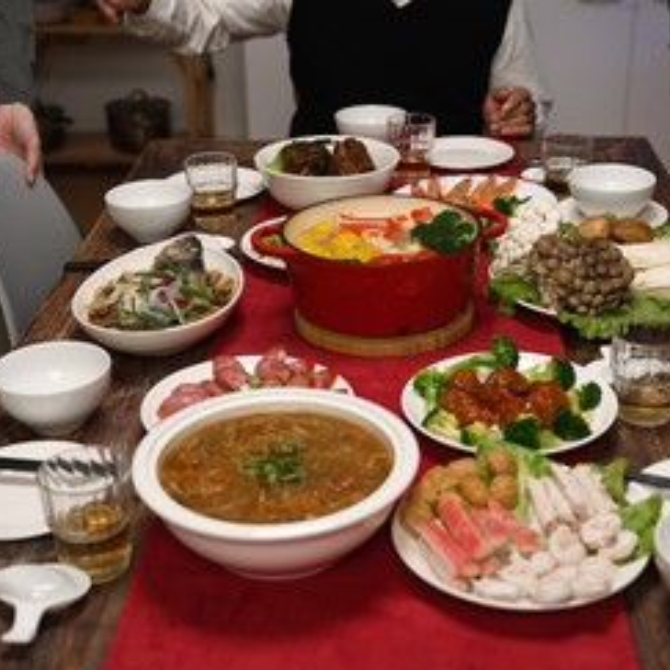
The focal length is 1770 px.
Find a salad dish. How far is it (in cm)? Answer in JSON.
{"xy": [525, 530], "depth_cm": 160.0}
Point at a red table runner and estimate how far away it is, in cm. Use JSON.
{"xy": [351, 599], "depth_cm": 159.1}
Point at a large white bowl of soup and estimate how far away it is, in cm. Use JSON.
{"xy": [277, 478], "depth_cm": 162.5}
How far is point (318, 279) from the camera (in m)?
1.97
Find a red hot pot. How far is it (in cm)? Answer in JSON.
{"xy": [381, 277], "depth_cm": 193.2}
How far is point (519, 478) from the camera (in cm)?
167.0
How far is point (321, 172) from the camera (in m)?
2.45
